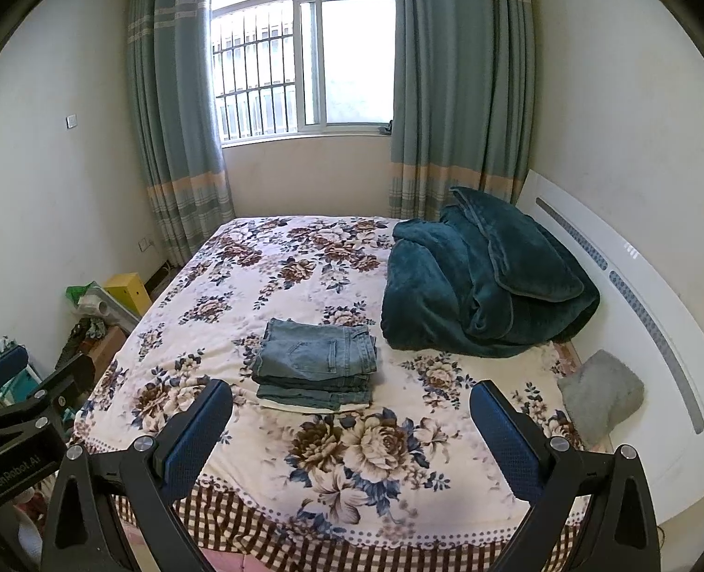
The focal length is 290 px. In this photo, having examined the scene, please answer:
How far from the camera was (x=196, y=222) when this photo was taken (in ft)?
6.94

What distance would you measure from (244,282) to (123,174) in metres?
1.68

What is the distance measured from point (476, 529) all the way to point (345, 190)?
196.6 cm

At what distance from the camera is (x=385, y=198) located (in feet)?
6.28

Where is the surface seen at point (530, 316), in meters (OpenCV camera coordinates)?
(0.651, 0.104, 0.890)

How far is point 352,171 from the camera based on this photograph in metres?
1.83

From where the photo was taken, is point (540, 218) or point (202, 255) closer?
point (540, 218)

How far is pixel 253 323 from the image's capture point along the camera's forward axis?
107.5cm

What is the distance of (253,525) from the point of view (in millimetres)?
486

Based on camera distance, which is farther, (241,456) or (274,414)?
(274,414)

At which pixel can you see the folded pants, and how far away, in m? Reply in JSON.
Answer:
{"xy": [315, 362], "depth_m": 0.756}

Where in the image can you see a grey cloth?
[601,395]

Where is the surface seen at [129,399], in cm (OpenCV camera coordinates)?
(-81.6, 40.4, 74.8)

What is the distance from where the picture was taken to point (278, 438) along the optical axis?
0.70 m

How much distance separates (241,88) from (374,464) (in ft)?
8.17

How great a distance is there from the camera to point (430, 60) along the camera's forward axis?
4.161ft

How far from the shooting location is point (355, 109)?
1721 mm

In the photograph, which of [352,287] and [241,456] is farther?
[352,287]

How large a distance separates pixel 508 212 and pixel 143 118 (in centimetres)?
253.1
